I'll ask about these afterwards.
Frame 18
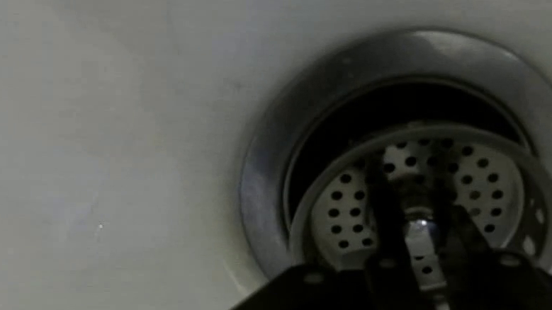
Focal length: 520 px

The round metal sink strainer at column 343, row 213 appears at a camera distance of 6.8 inches.
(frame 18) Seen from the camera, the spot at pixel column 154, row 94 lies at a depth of 6.2 inches.
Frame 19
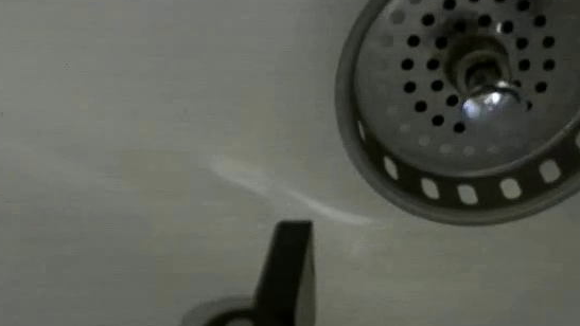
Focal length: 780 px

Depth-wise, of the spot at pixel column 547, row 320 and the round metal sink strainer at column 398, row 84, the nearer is the round metal sink strainer at column 398, row 84.
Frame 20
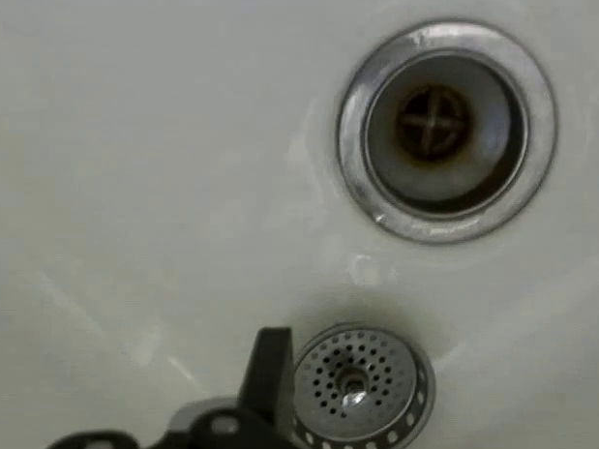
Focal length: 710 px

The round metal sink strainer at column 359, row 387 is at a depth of 15.3 inches.
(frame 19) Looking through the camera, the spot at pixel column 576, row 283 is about 10.5 inches away.
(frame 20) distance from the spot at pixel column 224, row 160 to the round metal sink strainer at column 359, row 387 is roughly 5.7 inches
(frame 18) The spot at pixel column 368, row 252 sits 7.1 inches from the camera.
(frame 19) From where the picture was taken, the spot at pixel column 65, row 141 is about 9.8 inches away.
